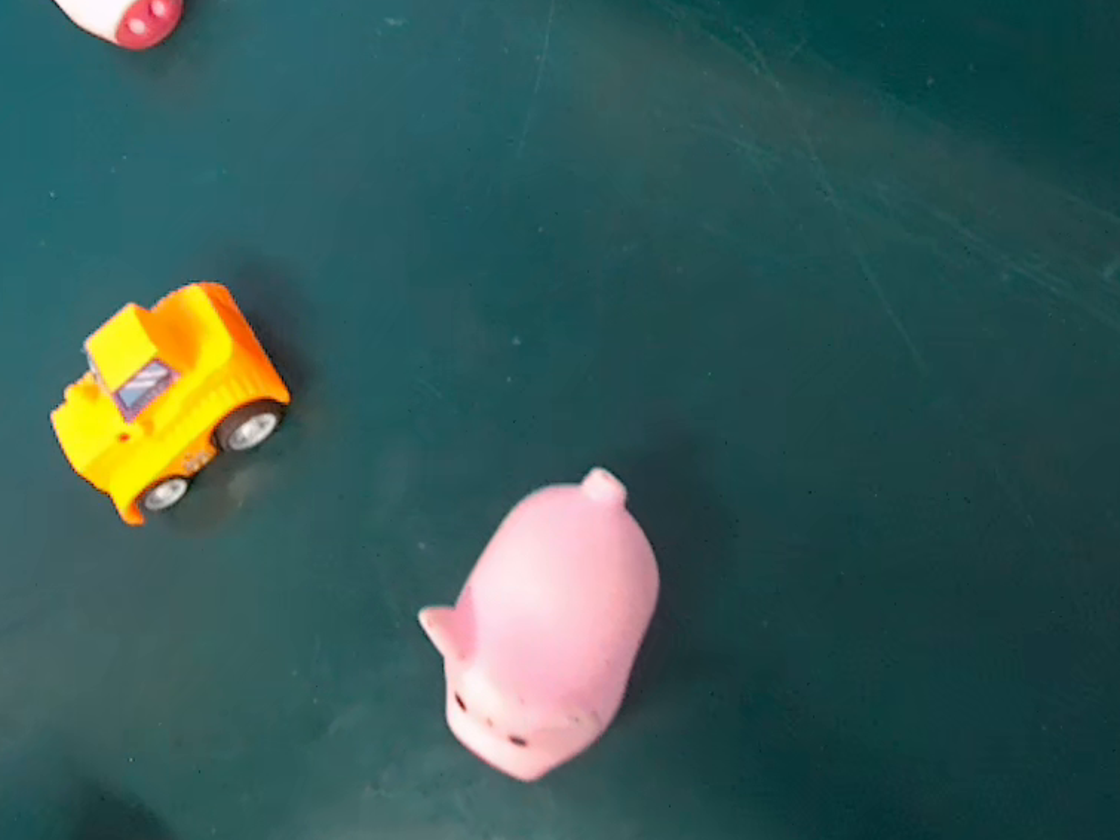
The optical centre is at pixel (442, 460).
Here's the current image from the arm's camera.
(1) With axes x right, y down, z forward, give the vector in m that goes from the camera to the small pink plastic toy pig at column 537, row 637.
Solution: (0.012, 0.035, 0.162)
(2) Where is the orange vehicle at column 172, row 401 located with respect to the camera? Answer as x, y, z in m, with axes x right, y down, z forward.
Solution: (-0.056, 0.000, 0.194)
